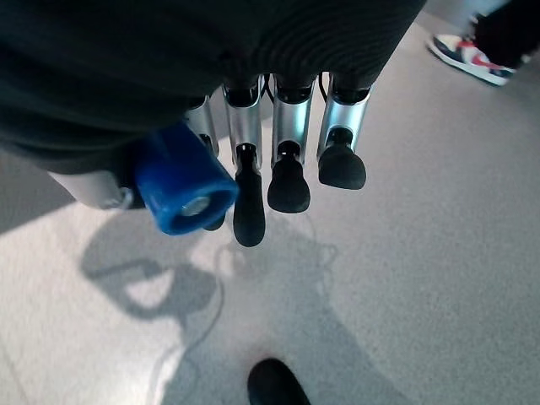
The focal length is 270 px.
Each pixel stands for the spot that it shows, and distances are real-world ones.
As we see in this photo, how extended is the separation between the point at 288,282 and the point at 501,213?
0.52 meters

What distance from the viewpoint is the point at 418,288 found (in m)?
0.46

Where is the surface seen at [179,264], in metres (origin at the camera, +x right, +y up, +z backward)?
(-0.117, -0.074, -0.401)

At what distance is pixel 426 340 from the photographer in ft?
1.39

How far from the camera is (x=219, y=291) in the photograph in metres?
0.40

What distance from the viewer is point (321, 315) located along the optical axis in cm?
41.2

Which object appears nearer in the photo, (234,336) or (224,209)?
(224,209)

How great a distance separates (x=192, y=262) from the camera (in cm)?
40.6

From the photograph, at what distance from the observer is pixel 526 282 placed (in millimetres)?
502

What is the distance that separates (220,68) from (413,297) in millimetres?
507

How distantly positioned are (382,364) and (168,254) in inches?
14.23

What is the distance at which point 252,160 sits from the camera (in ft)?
0.45

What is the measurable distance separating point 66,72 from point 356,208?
51.4cm

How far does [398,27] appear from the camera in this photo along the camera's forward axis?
0.228 ft

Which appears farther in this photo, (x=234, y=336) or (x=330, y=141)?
(x=234, y=336)

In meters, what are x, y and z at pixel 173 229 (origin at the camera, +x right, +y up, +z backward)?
(-0.028, -0.005, -0.089)

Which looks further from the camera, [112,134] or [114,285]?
[114,285]
